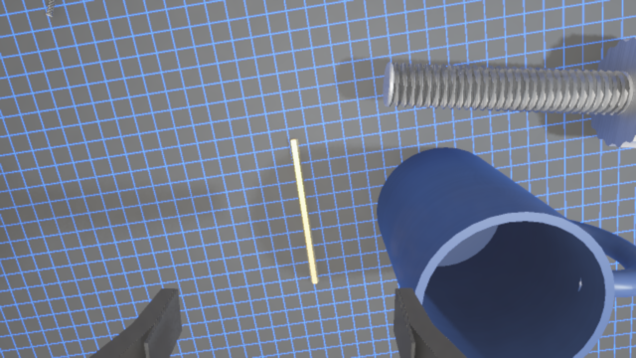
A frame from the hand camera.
camera to the spot at column 586, row 198 longer than camera to the bolt at column 529, row 90?
Yes
Check: the mug at column 500, row 266 nearer than 30 cm to camera?
Yes
So how far away from us is the spot at column 243, row 300 in this picture? Use a full sentence.
Looking through the camera, the spot at column 243, row 300 is about 26.5 cm away.
I'm trying to figure out if the spot at column 232, row 87 or the spot at column 185, row 356 is closer to the camera. Which? Use a full sentence.
Of the spot at column 232, row 87 and the spot at column 185, row 356, the shallower in depth is the spot at column 232, row 87.
Tell me how far into the scene the spot at column 8, row 91 sits, measured from the camera. Use a full sentence.
Judging by eye, the spot at column 8, row 91 is 23.2 cm from the camera.
How far is the bolt at column 529, row 90 away from the mug at column 500, row 266? Use a full sentence.
The estimated distance from the mug at column 500, row 266 to the bolt at column 529, row 90 is 8.5 cm.
